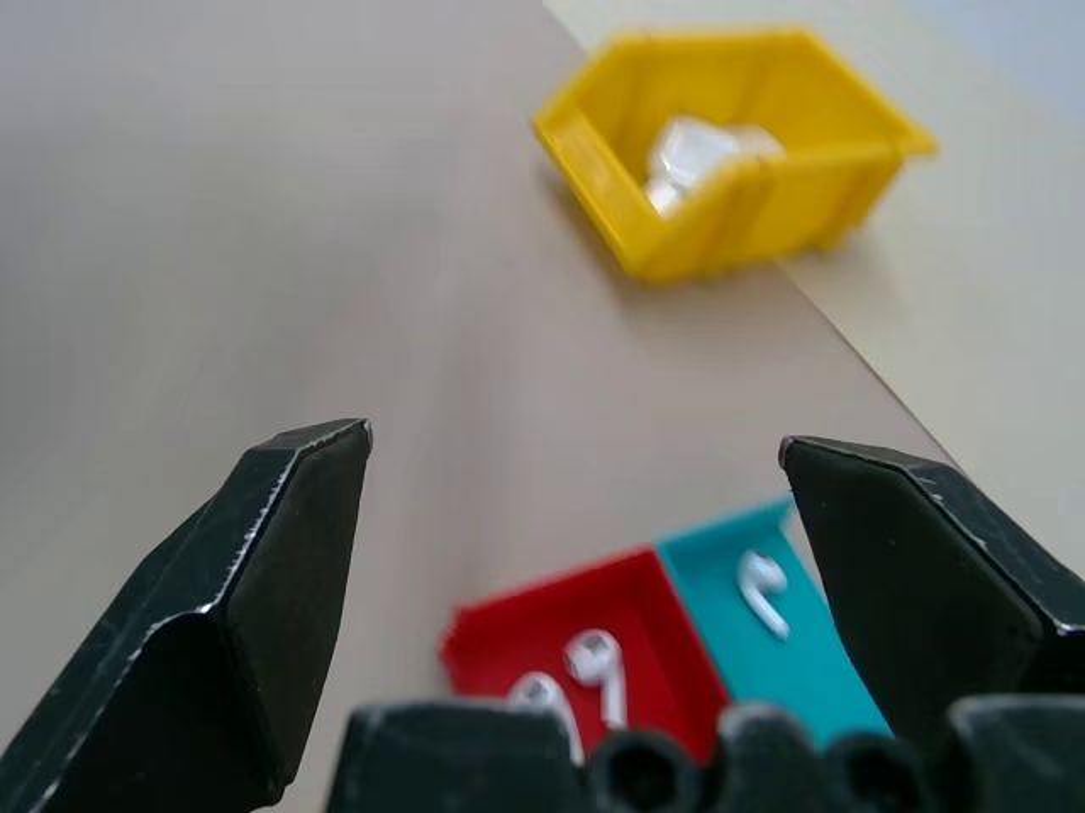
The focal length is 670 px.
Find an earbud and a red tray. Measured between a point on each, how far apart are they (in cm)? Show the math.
Earbud: at (594, 652), depth ≈ 21.7 cm
Red tray: at (506, 636), depth ≈ 21.9 cm
Gap in the image plane ≈ 2.9 cm
Depth gap = 21.9 - 21.7 = 0.2 cm
Distance = √(gap in the image plane² + depth gap²) = √(2.9² + 0.2²) = 2.9 cm
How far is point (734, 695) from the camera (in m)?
0.217
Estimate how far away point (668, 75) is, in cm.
35.9
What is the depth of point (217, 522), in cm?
6.4
